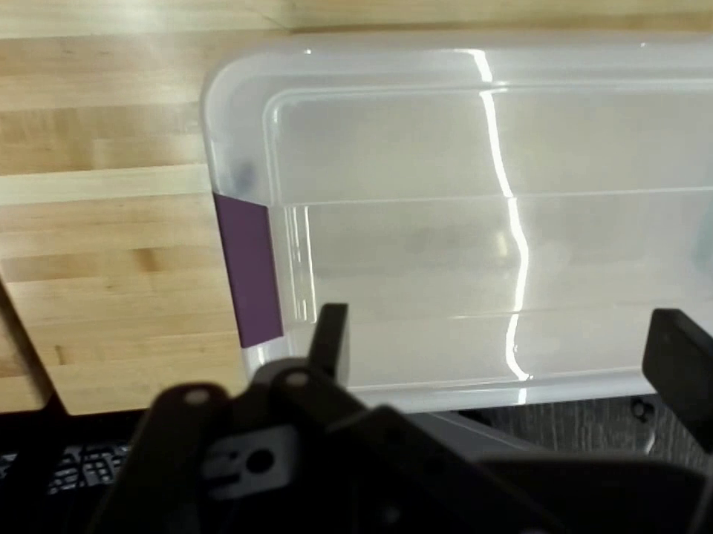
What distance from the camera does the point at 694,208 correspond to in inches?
13.61

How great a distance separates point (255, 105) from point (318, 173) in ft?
0.161

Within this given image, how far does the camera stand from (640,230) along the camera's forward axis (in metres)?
0.351

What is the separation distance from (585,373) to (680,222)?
0.138 m

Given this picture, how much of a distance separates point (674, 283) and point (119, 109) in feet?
1.453

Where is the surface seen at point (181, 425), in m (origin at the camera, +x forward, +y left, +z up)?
(0.100, 0.031, -0.028)

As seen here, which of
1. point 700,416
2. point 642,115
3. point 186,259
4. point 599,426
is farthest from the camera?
point 599,426

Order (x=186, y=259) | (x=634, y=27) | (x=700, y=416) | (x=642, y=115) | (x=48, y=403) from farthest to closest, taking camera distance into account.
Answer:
(x=48, y=403) → (x=186, y=259) → (x=634, y=27) → (x=642, y=115) → (x=700, y=416)

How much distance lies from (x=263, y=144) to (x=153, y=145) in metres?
0.200

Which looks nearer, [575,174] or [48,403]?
[575,174]

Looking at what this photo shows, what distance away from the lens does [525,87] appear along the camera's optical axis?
0.290 metres

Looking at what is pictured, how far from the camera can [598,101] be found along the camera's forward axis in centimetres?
30.0

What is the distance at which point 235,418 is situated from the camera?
110 mm

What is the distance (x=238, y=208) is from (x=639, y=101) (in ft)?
0.784

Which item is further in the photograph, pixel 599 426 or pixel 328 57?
pixel 599 426

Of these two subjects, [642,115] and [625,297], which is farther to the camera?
[625,297]

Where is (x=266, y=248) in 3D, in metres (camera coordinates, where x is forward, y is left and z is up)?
(0.331, 0.053, 0.011)

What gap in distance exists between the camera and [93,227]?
501 mm

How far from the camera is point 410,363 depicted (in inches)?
15.45

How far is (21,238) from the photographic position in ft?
1.652

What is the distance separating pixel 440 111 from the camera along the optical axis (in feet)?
0.976

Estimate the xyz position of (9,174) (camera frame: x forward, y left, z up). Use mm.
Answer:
(470, 282, 76)

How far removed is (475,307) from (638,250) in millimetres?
118
